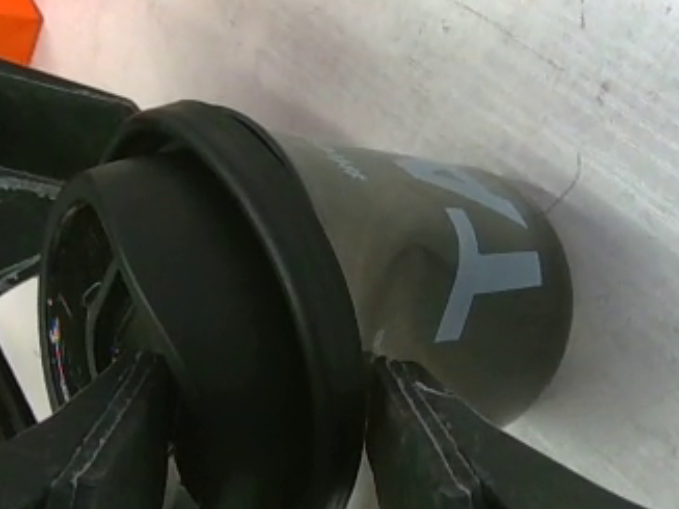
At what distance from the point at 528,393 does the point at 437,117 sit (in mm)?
77

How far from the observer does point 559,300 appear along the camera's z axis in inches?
7.62

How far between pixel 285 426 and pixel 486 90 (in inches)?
4.65

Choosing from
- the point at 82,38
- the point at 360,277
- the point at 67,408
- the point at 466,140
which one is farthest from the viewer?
the point at 82,38

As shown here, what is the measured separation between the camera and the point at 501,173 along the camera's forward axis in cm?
21.0

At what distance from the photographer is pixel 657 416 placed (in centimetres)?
18.5

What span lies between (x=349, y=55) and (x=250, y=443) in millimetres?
152

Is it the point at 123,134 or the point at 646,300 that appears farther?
the point at 646,300

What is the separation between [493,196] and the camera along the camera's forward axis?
0.630 feet

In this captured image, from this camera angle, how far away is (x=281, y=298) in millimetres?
126

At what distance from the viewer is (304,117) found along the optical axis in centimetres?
26.3

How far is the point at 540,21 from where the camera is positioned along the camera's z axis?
19.7 cm

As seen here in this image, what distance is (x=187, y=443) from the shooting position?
0.415 ft

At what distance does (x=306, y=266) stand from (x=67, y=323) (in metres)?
0.060

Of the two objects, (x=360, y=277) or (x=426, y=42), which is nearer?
(x=360, y=277)

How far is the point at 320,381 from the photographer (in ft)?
0.409

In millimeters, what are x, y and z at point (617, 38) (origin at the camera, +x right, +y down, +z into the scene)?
(61, -48, 184)

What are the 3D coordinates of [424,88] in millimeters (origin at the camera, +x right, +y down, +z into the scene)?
(23, -45, 226)

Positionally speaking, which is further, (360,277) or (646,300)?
(646,300)

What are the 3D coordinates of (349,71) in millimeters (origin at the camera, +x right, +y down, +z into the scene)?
(3, -55, 246)

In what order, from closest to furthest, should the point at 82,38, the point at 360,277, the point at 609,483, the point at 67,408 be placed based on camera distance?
1. the point at 67,408
2. the point at 360,277
3. the point at 609,483
4. the point at 82,38

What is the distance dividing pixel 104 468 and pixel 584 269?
135mm
